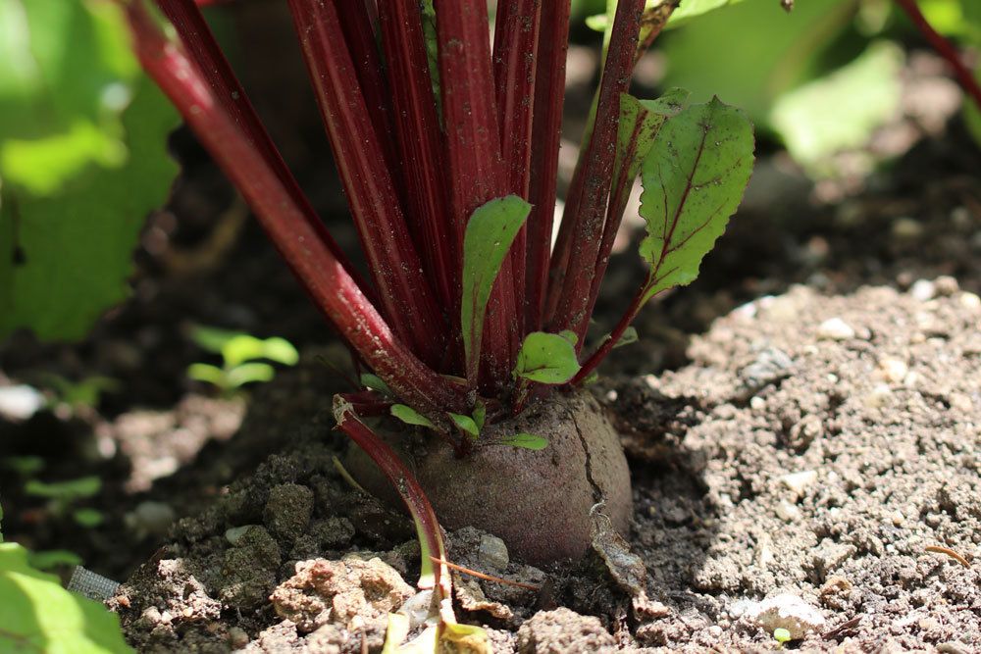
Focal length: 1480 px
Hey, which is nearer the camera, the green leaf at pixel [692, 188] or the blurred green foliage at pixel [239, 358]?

The green leaf

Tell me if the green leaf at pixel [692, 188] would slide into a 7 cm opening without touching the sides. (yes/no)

Yes

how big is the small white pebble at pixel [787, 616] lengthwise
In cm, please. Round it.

2 cm

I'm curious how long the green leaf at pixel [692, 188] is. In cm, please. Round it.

6 cm

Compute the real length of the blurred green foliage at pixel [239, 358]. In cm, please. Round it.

4 cm

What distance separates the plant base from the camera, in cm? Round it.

42 cm

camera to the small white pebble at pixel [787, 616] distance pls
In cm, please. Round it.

40 cm

